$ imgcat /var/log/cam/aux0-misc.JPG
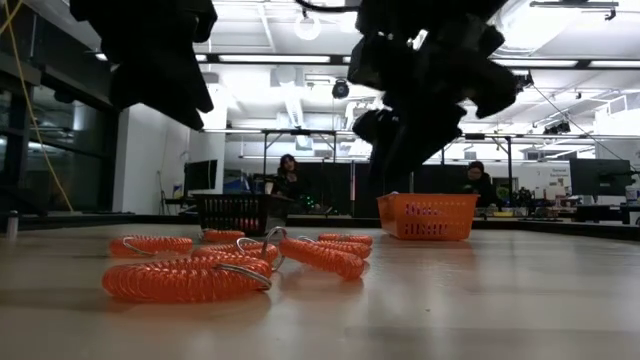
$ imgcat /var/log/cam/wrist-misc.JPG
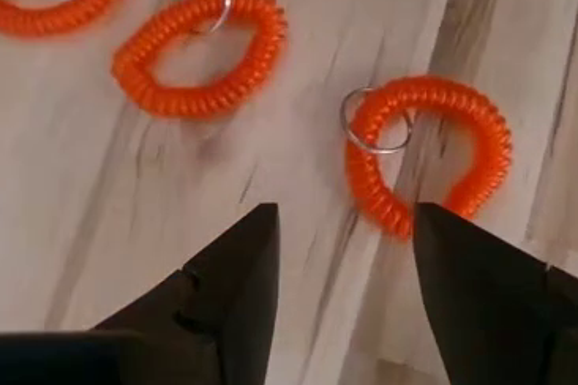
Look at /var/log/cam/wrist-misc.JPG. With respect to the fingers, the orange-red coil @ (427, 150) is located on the right.
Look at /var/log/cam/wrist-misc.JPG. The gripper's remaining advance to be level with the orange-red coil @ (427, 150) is 0.062 m.
